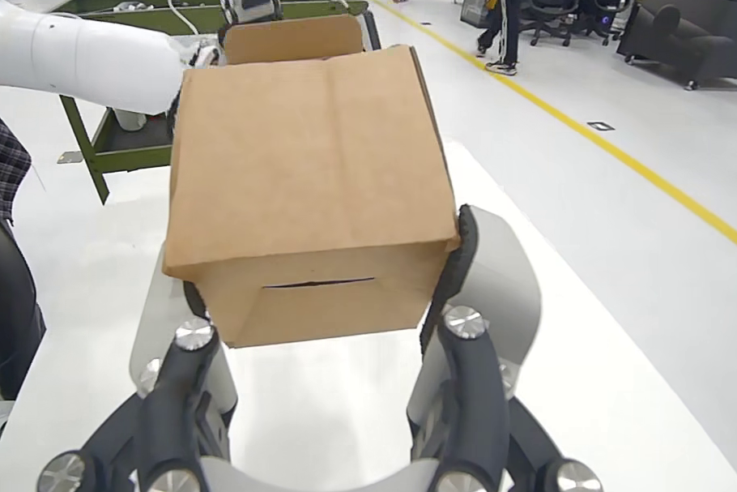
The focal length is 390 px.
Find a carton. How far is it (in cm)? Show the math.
Location: (306, 164)
Edge pixels: (168, 215), (450, 181)
Size in pixels = √((450 − 168)² + (215 − 181)²) = 284 px
True size ≈ 7.1 cm
Distance from the camera = focal length × true size ÷ size in pixels = 390 × 7.1 ÷ 284 = 9.8 cm
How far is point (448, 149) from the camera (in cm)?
68.5
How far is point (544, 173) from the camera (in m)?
2.07
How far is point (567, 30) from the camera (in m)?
4.21
